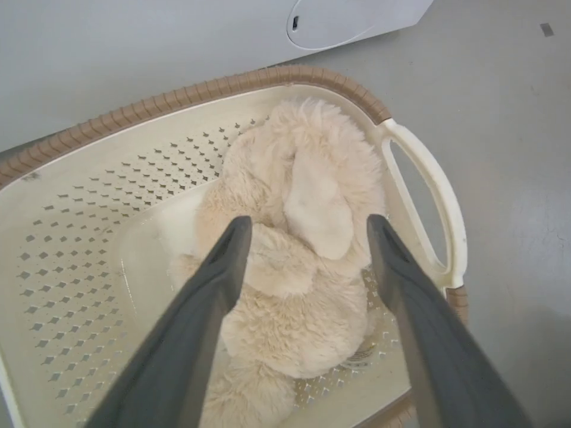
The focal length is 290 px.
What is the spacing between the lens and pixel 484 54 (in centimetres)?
35.0

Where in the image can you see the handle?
[425, 172]

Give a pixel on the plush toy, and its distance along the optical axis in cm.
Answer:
(294, 154), 18.0 cm

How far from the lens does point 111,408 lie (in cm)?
5.4

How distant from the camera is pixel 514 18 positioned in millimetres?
354

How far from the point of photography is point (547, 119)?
1.136 ft

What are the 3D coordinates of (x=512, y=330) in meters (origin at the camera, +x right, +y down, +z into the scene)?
(0.277, 0.145, 0.327)

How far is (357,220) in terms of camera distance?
17.6 cm

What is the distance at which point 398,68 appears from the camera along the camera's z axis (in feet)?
1.140

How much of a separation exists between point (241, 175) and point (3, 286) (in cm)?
18.0

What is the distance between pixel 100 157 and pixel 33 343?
0.142m

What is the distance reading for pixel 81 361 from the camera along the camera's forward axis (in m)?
0.248

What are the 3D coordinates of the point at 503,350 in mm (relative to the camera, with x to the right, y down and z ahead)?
(264, 168, 326)

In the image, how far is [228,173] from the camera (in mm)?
225

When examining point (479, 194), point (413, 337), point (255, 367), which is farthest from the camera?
point (479, 194)

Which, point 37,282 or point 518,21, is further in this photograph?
point 518,21

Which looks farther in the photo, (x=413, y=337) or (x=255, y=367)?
(x=255, y=367)

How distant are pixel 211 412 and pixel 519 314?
0.361m

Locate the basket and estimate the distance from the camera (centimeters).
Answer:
(115, 116), 19.1 centimeters

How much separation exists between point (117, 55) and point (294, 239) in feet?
0.672
